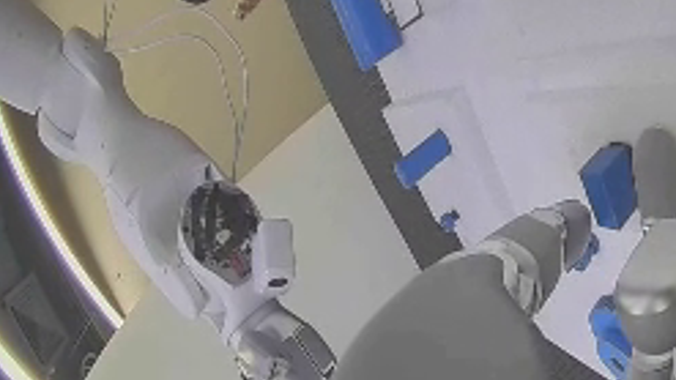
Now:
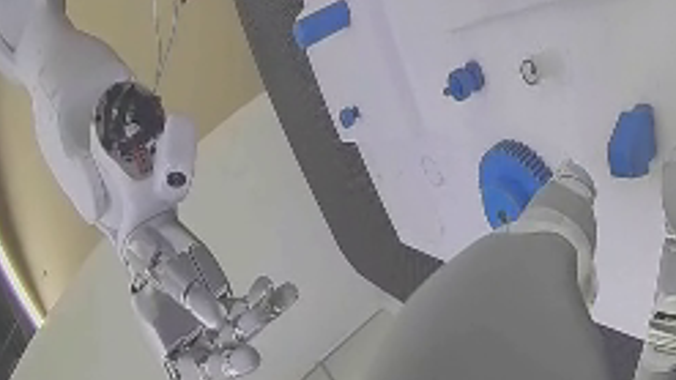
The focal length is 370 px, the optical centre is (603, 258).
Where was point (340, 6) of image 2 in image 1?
[438, 138]
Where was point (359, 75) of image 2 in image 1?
[460, 191]
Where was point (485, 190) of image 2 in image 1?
[595, 336]
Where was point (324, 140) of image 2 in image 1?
[411, 196]
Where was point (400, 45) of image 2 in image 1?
[506, 182]
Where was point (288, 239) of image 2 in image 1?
[363, 238]
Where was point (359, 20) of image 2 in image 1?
[460, 153]
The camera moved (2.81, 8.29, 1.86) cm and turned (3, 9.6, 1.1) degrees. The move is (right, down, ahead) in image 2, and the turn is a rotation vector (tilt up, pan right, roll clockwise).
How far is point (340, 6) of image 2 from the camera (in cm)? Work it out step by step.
In image 1: (438, 138)
Lens distortion: too large to triangulate
Depth by eye ~ 18.2 cm
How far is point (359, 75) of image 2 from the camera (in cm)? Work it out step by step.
In image 1: (460, 191)
Lens distortion: too large to triangulate
Depth by eye ~ 22.4 cm
